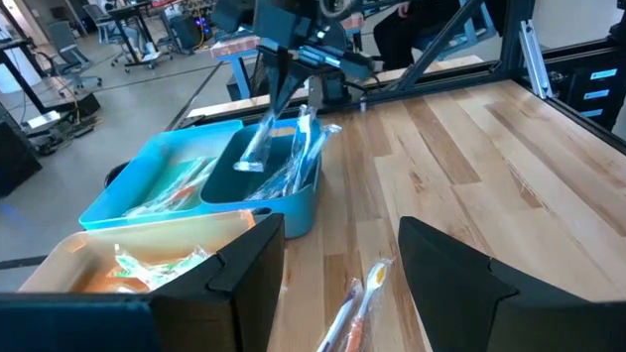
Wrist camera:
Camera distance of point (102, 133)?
That's 354.6 cm.
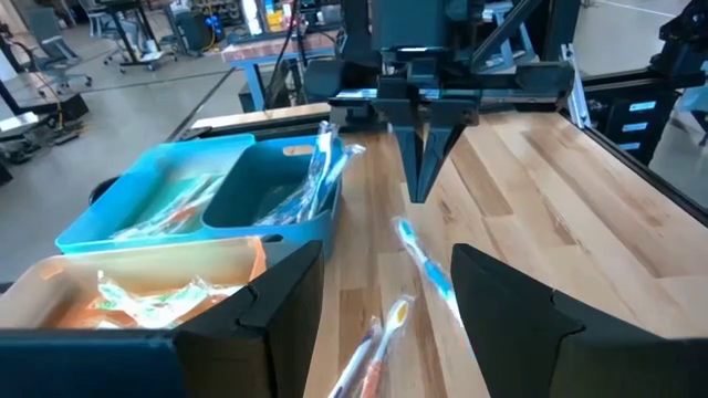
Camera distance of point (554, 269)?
That's 37.0 cm.
